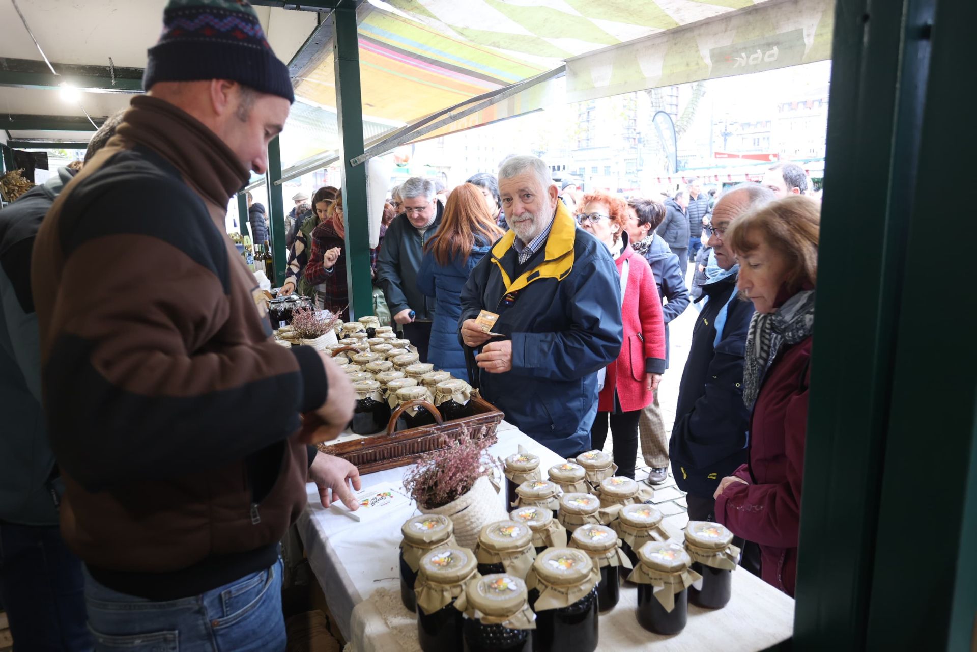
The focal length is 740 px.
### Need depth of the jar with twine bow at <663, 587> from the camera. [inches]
43 in, roughly.

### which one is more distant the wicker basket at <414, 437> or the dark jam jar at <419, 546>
the wicker basket

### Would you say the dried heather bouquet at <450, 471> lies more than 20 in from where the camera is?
Yes.

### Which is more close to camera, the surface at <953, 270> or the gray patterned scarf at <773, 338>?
That would be the surface at <953, 270>.

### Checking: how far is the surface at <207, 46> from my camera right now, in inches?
It's roughly 39 in from the lens.

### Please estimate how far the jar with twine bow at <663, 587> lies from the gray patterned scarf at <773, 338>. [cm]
57 cm

